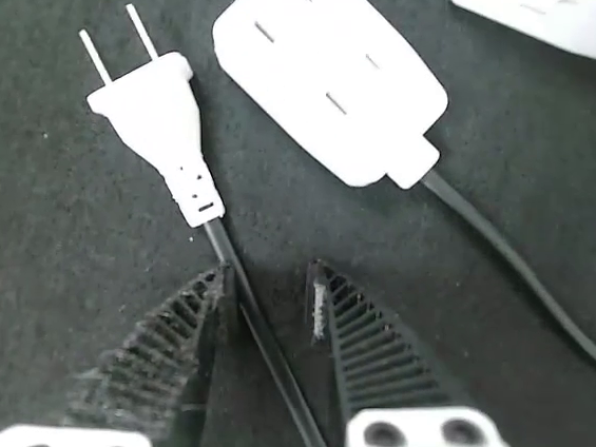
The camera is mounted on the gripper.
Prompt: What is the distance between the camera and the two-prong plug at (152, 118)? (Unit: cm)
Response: 11.3 cm.

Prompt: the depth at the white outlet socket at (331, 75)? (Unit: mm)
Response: 104 mm.

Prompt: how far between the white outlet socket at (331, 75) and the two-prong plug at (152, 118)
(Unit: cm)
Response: 4.4 cm.

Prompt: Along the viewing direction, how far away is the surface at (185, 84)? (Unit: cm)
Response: 11.7 cm.

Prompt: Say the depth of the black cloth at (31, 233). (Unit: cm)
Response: 12.1 cm.

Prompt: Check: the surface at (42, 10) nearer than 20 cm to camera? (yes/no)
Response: Yes.

